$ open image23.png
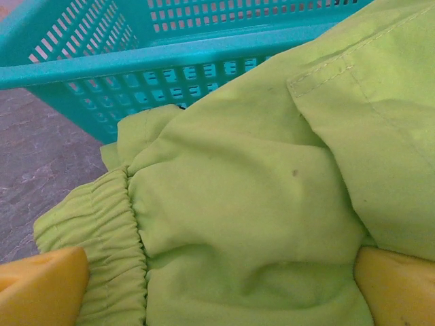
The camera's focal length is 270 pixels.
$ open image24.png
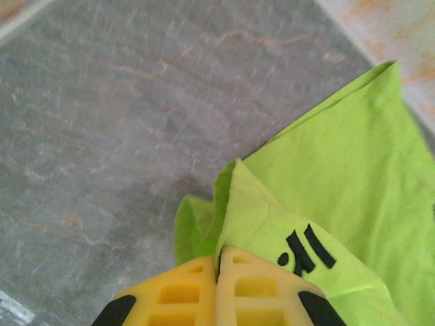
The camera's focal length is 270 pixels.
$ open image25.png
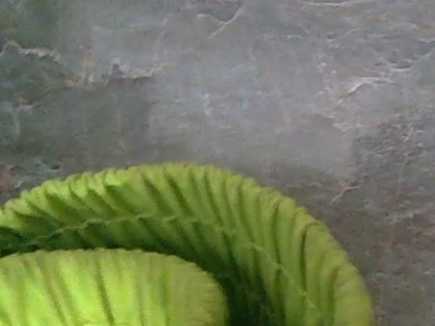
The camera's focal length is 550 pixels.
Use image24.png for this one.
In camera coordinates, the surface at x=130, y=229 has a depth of 283 mm.
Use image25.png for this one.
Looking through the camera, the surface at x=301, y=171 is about 143 mm away.
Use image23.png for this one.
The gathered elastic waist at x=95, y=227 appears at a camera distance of 95 mm.
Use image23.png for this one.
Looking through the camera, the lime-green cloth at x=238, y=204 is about 84 mm away.
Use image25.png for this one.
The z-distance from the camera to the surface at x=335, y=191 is 141 mm.
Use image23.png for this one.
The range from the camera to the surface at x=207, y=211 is 86 mm.
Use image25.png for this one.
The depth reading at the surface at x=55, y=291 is 121 mm.
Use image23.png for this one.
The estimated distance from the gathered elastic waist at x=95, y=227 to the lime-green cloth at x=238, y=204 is 53 mm.
